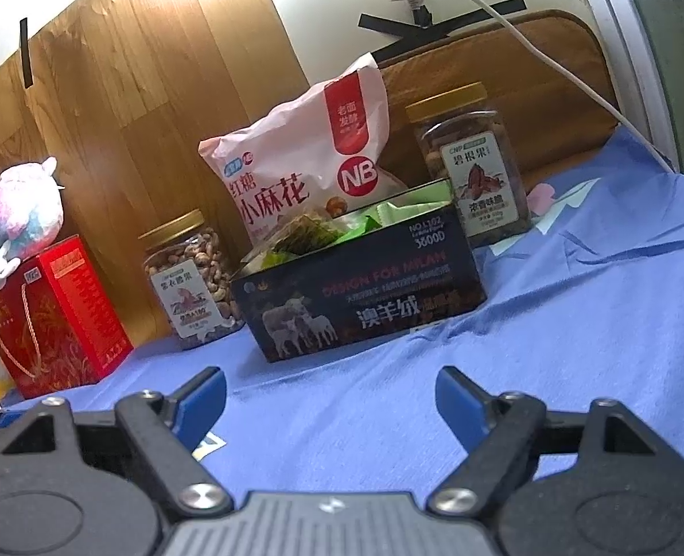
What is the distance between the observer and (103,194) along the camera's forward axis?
55.4cm

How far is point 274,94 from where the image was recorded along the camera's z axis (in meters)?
0.50

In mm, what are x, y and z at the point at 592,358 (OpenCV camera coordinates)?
(139, 45, 205)

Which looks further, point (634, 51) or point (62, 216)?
point (62, 216)

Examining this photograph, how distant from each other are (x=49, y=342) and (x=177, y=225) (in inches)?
10.37

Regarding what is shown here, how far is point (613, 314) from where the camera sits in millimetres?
228

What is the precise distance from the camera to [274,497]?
55 mm

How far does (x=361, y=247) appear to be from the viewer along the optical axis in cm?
32.0

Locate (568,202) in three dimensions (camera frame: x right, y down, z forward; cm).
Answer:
(23.7, -7.8, 39.8)

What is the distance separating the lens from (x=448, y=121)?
0.40m

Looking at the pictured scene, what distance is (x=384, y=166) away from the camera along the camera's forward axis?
468mm

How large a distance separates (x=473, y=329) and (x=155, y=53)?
51.3 centimetres

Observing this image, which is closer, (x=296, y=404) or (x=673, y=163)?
(x=296, y=404)

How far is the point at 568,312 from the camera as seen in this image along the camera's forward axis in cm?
25.2

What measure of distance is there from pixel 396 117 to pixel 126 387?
1.444 feet

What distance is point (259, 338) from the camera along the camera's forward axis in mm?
375

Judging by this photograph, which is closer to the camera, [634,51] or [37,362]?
[634,51]

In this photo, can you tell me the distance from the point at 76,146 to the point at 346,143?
0.41 m

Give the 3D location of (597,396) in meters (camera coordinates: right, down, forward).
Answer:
(0.127, 0.059, 0.180)

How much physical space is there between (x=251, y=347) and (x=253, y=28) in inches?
15.38

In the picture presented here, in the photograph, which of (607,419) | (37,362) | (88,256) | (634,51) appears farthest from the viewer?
(88,256)

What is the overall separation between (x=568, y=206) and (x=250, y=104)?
1.292ft

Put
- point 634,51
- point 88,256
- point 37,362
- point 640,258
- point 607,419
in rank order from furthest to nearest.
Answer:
point 88,256 > point 37,362 > point 634,51 > point 640,258 > point 607,419
